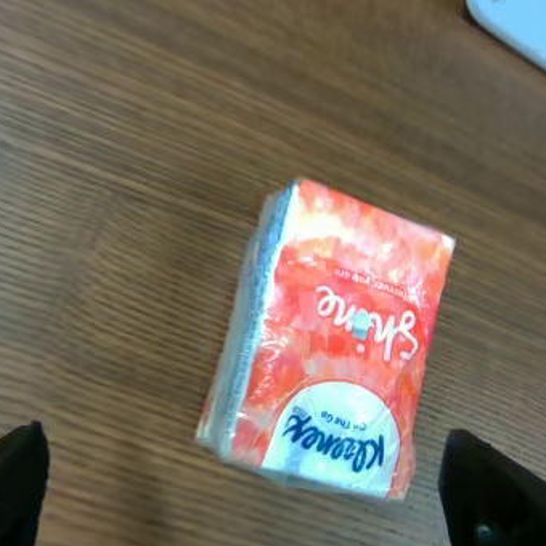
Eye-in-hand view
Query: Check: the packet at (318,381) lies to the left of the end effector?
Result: no
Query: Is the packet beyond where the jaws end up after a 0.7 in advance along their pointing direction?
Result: yes
